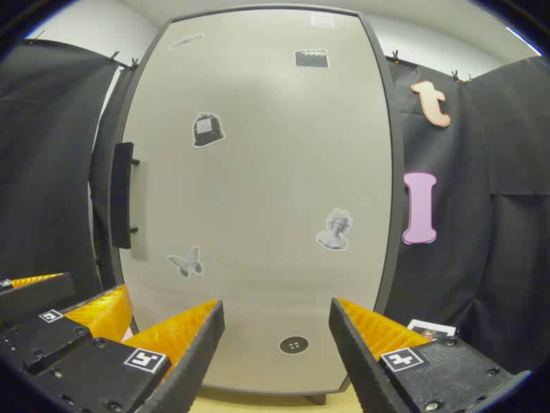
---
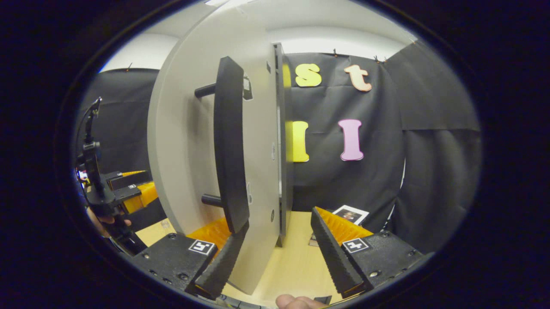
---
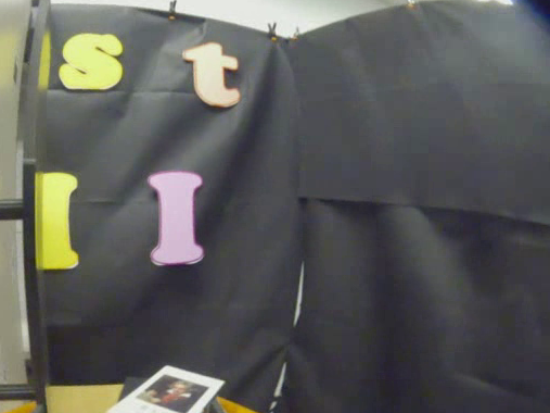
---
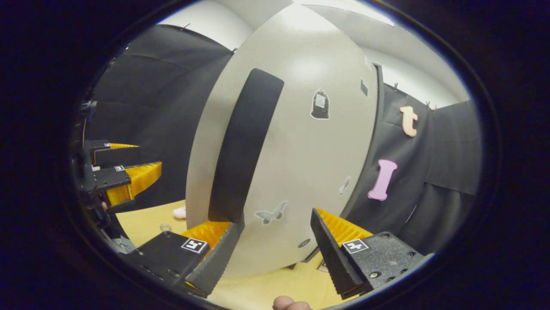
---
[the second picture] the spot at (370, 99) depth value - 62.1 cm.
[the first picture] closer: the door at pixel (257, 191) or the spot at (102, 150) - The door at pixel (257, 191).
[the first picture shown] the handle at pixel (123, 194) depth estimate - 22.1 cm.
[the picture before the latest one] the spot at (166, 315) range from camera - 86.6 cm.
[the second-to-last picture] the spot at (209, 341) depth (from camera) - 92.9 cm.
